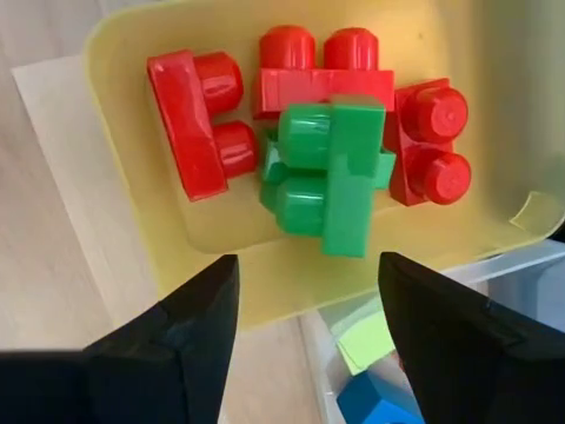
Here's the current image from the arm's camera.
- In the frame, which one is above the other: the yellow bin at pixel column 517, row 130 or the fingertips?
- the yellow bin at pixel column 517, row 130
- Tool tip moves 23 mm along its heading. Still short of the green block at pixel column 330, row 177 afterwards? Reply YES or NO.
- YES
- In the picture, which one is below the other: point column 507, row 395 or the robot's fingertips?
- point column 507, row 395
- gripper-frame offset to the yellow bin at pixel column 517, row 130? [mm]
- right: 110 mm, then up: 27 mm, then forward: 93 mm
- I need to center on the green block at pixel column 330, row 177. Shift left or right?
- right
